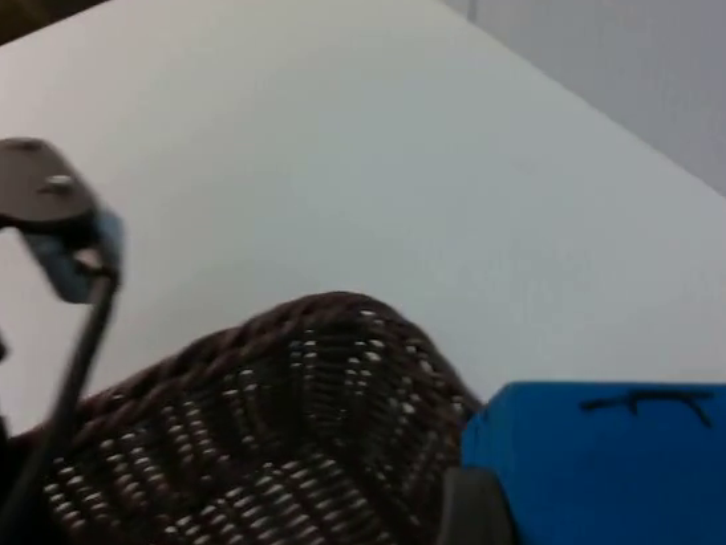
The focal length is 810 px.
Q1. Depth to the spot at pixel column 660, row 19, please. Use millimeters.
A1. 548

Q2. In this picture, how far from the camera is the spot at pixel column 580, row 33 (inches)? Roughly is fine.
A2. 24

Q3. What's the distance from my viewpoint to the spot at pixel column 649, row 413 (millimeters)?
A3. 104

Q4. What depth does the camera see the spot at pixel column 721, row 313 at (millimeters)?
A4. 514

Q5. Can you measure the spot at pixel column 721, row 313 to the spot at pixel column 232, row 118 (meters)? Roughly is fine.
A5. 0.37

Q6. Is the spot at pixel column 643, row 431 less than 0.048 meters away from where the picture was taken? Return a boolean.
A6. False

